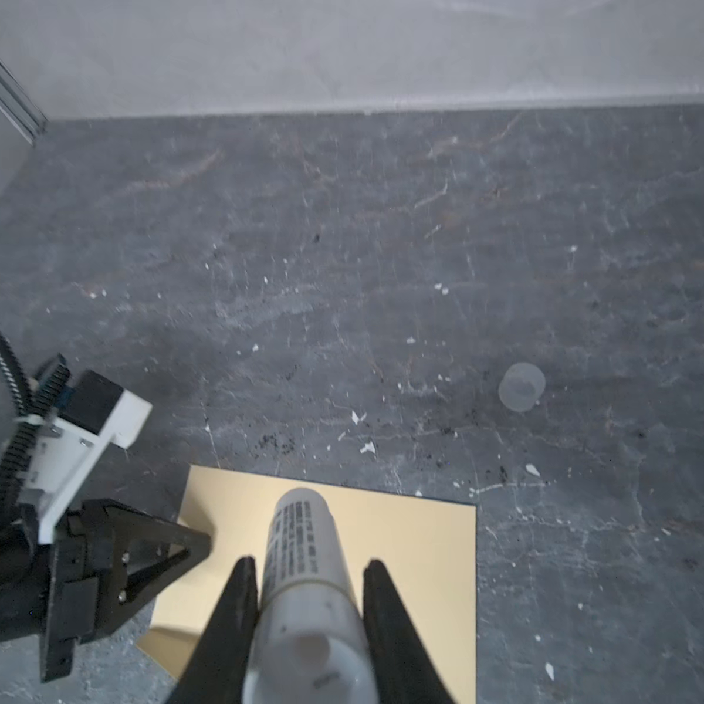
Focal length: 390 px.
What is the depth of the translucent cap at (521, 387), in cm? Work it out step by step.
Physical span ≈ 3.7 cm
Edge pixels: (510, 410), (533, 364)
Span in the image = √((533 - 510)² + (410 - 364)²) = 51 px
Depth = focal length · physical span / span in the image = 390 · 3.7 / 51 = 28.3 cm
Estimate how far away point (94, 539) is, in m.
0.217
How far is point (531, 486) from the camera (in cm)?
26.3
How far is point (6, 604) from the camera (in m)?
0.200
